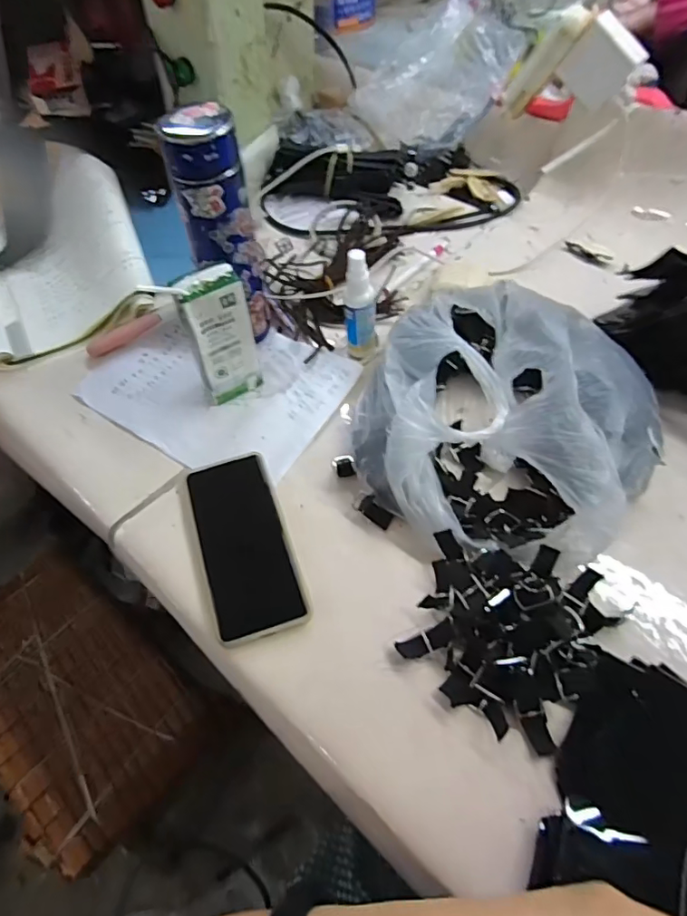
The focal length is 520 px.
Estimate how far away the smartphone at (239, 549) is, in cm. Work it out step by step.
Edges: (216, 465), (268, 635)
Actual span across the view ≈ 15.2 cm
Span in the image = √((268 − 216)² + (635 − 465)²) = 178 px
Depth = focal length × actual span ÷ span in the image = 520 × 15.2 ÷ 178 = 44.4 cm
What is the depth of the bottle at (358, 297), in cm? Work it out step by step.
Edges: (359, 249), (361, 360)
Actual span across the view ≈ 10.9 cm
Span in the image = √((361 − 359)² + (360 − 249)²) = 111 px
Depth = focal length × actual span ÷ span in the image = 520 × 10.9 ÷ 111 = 51.1 cm
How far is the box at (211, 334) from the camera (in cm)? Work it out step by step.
Edges: (200, 270), (245, 394)
Actual span across the view ≈ 12.6 cm
Span in the image = √((245 − 200)² + (394 − 270)²) = 132 px
Depth = focal length × actual span ÷ span in the image = 520 × 12.6 ÷ 132 = 49.6 cm
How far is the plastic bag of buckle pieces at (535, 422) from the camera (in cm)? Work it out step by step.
Edges: (350, 426), (661, 426)
Actual span across the view ≈ 26.5 cm
Span in the image = 661 − 350 = 311 px
Depth = focal length × actual span ÷ span in the image = 520 × 26.5 ÷ 311 = 44.3 cm
